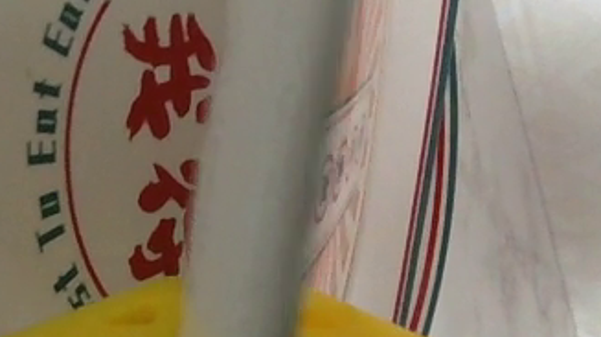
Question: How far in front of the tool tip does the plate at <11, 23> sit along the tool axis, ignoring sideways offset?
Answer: 2.7 cm.

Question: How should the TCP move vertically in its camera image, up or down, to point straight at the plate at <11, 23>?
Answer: Up.

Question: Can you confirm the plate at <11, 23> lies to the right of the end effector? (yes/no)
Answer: No.

